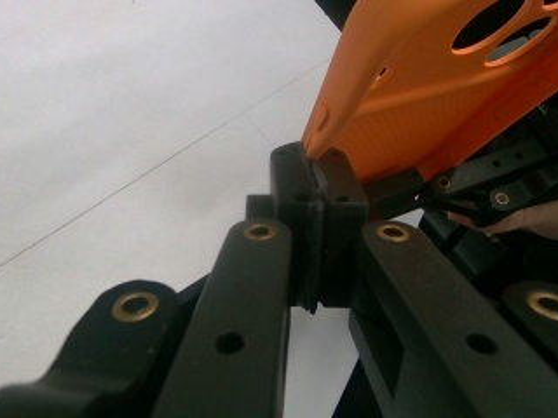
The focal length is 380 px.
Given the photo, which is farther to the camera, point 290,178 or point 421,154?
point 421,154

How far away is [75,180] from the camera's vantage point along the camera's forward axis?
0.22 metres

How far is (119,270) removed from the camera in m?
0.21

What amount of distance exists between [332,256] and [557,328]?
46 millimetres

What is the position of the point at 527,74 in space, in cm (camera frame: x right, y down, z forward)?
(8.1, -4.4, 12.3)

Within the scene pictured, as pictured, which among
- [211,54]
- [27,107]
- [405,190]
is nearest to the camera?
[405,190]

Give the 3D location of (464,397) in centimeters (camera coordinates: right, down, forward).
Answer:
(2.3, 2.3, 4.6)

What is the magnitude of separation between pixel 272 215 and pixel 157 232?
0.15 m

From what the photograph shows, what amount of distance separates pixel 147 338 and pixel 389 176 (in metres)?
0.13

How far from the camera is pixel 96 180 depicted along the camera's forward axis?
22.5 centimetres

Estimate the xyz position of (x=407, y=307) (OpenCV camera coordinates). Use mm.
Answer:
(20, 16, 60)

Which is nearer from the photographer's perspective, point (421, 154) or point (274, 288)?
point (274, 288)

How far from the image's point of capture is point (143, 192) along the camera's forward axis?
0.24 m

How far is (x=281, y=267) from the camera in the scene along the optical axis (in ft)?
0.23

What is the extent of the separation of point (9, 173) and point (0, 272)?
0.179ft

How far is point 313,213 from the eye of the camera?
0.300 ft

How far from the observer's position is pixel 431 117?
0.425ft

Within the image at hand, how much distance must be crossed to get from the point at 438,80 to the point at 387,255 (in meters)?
0.06

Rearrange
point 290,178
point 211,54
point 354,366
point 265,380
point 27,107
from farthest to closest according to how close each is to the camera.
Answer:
point 211,54 > point 354,366 > point 27,107 > point 290,178 > point 265,380

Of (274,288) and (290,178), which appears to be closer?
(274,288)

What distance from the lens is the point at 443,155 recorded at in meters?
0.16

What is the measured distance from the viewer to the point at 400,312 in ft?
0.21

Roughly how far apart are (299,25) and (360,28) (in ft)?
1.27
